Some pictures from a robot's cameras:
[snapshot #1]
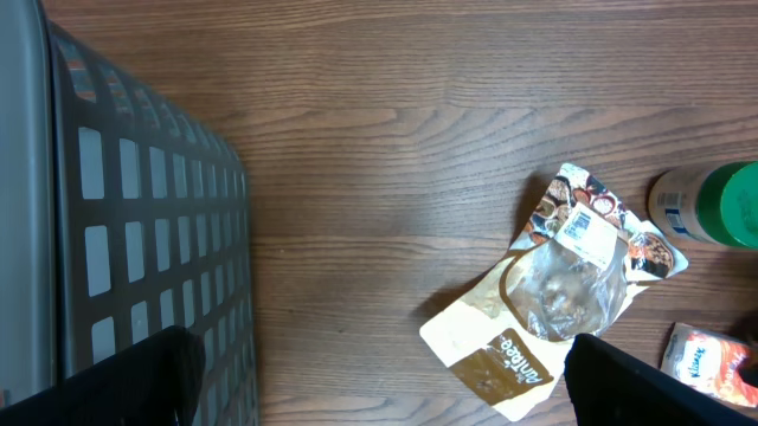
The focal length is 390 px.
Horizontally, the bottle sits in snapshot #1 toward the right.
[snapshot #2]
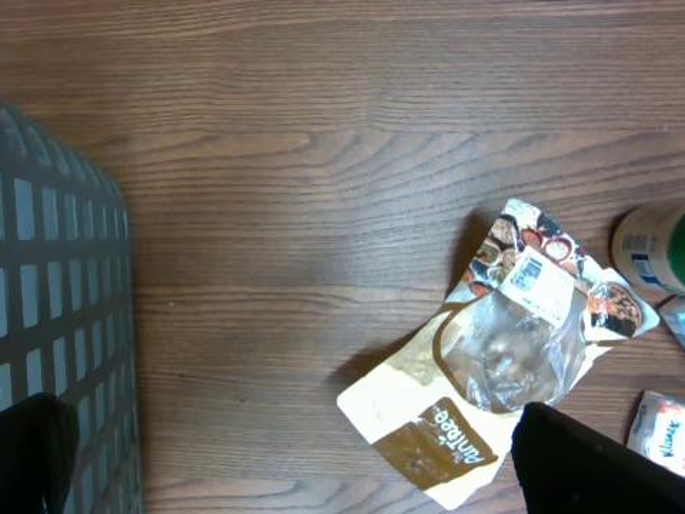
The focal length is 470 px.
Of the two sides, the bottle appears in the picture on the right.
